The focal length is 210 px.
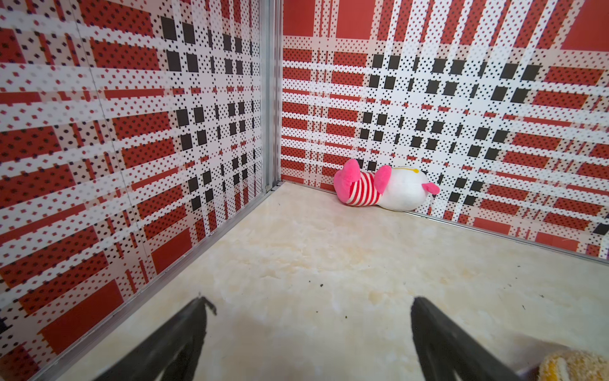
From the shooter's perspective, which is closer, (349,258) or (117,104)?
(117,104)

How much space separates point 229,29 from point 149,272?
0.38m

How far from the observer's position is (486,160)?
43.0 cm

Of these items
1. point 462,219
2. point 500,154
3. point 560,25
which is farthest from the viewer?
point 462,219

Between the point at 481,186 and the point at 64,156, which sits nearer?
the point at 64,156

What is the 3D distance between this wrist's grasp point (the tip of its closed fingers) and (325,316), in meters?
0.18

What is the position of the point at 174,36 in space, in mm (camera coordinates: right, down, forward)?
(-175, -183, 277)

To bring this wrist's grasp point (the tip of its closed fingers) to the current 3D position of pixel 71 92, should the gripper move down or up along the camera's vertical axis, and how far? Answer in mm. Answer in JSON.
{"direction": "up", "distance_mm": 134}

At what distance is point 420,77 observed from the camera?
0.41 meters

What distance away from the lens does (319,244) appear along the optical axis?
0.35 m

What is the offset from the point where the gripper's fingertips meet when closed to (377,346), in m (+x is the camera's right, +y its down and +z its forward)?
(0.073, 0.103, 0.129)

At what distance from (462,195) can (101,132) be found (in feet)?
2.01

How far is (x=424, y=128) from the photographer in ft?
1.45

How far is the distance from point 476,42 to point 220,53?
1.419ft

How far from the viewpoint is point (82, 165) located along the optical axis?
0.22 m

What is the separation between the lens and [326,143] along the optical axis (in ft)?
1.70

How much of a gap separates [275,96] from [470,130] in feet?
1.34

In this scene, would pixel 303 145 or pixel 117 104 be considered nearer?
pixel 117 104

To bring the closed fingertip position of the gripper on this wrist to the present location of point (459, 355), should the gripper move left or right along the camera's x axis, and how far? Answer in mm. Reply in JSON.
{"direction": "right", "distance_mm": 47}

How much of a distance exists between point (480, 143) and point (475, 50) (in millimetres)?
158

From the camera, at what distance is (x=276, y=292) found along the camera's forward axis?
10.57 inches

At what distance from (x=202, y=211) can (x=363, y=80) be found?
39.8 centimetres

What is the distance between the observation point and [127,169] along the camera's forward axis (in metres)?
0.26

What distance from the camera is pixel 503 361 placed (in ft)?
0.72

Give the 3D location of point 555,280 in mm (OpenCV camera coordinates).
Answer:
(376, 131, 325)

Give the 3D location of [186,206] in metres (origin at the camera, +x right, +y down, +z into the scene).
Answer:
(-0.202, 0.029, 0.355)

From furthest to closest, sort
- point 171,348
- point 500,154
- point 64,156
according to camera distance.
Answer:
1. point 500,154
2. point 64,156
3. point 171,348
